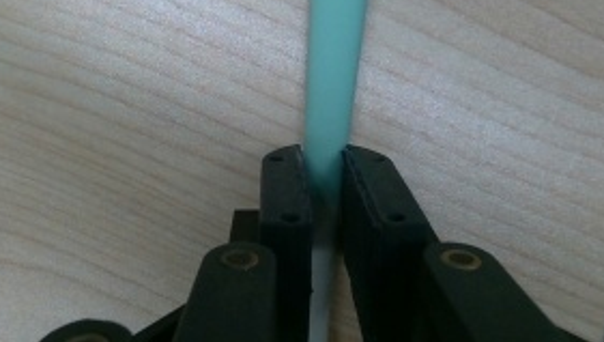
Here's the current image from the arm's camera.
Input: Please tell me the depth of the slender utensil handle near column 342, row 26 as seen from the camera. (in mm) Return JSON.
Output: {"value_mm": 87}
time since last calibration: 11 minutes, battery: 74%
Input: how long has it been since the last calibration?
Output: 11 minutes
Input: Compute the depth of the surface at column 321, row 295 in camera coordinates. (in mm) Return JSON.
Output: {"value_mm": 102}
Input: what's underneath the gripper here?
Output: a light tabletop
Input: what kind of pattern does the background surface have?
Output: wavy wood grain lines
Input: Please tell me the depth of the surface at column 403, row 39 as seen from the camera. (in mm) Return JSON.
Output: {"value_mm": 112}
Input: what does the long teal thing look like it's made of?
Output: probably plastic
